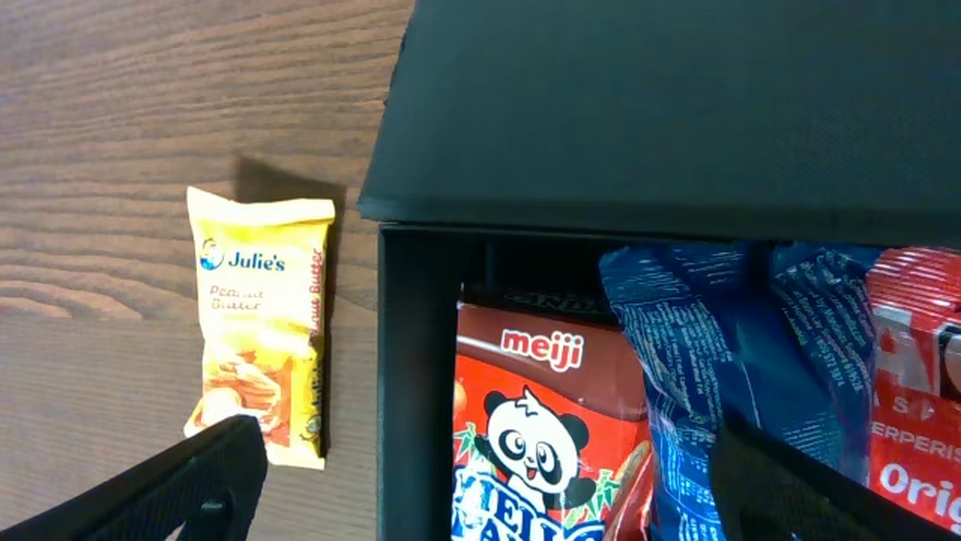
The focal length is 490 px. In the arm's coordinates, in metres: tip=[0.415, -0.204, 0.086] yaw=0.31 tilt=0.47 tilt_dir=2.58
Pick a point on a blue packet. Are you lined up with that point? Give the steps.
Blue packet: pixel (742, 314)
Spot straight below the gripper: (520, 388)
Offset right in the picture: about 0.049 m
Offset up in the picture: about 0.025 m
Picture right, in the arm's axes = (cos(yaw), sin(yaw)) = (cos(0.31), sin(0.31)) = (0.952, 0.305)
Picture up, in the arm's axes = (-sin(yaw), cos(yaw)) = (-0.305, 0.952)
Move = offset right * picture right + offset up * picture up = 0.049 * (0.952, 0.305) + 0.025 * (-0.305, 0.952) = (0.039, 0.039) m
Target = tip + move = (0.415, -0.204) + (0.039, 0.039) = (0.454, -0.165) m
Distance to move = sqrt(0.039^2 + 0.039^2) = 0.055 m
Lined up (within 0.02 m)? 0.055 >= 0.02, so no
